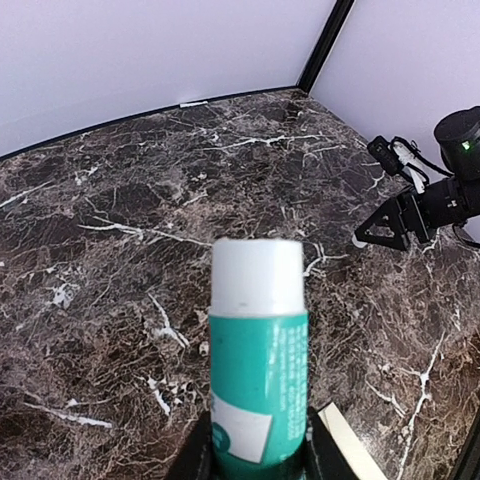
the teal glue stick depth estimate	0.071 m
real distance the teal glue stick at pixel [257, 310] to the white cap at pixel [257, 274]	0.008 m
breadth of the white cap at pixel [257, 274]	0.020 m
